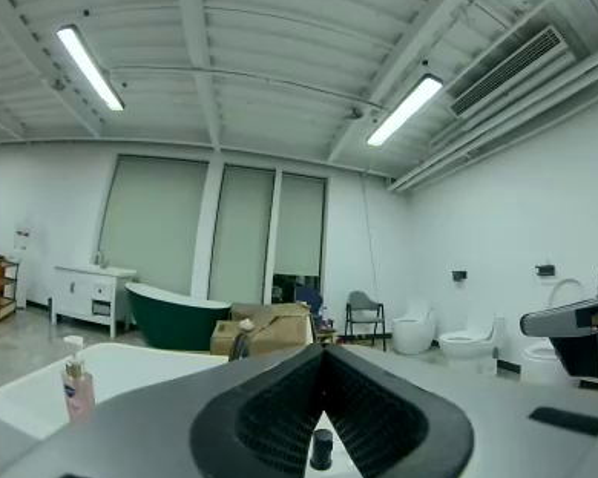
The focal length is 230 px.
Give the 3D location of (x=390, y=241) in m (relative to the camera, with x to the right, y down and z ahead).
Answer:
(1.561, 0.048, 3.783)

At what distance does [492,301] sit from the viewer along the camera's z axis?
216.4cm

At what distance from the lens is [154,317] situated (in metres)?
2.368

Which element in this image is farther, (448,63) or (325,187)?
(325,187)

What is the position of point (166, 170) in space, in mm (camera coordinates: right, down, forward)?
(-2125, -1060, 3388)

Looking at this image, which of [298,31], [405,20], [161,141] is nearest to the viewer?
[405,20]

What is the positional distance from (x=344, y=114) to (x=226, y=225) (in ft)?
7.619

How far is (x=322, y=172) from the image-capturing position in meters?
3.784

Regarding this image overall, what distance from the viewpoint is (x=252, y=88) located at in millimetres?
2344

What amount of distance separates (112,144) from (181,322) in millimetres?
3170

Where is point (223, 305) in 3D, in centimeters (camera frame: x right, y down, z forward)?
(-98.1, 85.9, 290.4)

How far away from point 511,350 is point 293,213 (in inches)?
136.38

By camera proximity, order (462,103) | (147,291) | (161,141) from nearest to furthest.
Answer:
(462,103) < (147,291) < (161,141)

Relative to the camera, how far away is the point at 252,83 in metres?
2.275

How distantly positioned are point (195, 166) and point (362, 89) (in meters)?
2.715

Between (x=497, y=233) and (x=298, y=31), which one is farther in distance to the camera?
(x=497, y=233)

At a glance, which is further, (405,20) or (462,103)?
(462,103)

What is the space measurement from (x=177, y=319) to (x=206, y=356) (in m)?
1.705

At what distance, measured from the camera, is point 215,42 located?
1.721 meters

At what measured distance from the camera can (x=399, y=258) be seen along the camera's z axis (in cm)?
375.7

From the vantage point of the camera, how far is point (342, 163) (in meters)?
3.557

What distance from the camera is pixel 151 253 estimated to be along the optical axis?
318.4 cm

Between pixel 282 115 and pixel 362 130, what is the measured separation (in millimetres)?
1109
